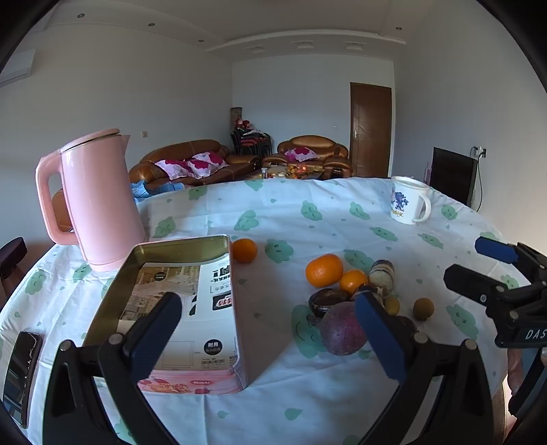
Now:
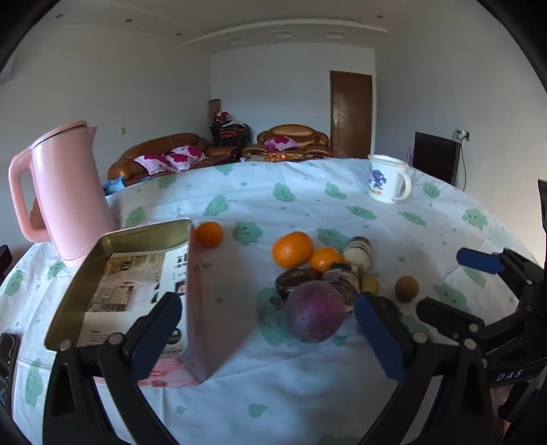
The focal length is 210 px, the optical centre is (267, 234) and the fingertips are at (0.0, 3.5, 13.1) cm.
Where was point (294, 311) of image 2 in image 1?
[331, 328]
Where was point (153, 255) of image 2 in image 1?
[187, 267]
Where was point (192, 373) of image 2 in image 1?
[239, 382]
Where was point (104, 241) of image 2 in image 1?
[138, 251]
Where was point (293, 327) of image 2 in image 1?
[328, 342]
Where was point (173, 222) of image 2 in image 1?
[210, 237]
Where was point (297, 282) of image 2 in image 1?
[332, 302]
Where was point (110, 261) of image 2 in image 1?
[143, 270]
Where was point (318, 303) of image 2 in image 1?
[352, 322]
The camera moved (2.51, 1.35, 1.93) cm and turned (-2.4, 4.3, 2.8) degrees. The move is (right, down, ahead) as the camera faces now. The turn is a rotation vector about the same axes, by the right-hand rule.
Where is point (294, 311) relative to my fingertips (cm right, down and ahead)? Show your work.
Same point in image 1: (331, 328)
Lens distortion: too large to triangulate
Depth by eye: about 14.1 cm
Right of the camera: about 1.9 cm
Down from the camera: about 5.5 cm
From the fingertips = (right, down, depth) - fingertips = (1.9, 5.5, 14.1) - (0.0, 3.5, 13.1) = (1.9, 2.0, 1.0) cm
Would closing now pinch that exact spot? no
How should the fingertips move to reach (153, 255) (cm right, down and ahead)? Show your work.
Same point in image 1: (187, 267)
Lens distortion: too large to triangulate
Depth by eye: about 26.6 cm
Right of the camera: about -16.3 cm
Down from the camera: about 3.0 cm
From the fingertips = (right, down, depth) - fingertips = (-16.3, 3.0, 26.6) - (0.0, 3.5, 13.1) = (-16.3, -0.5, 13.5) cm
Would closing now pinch that exact spot? no
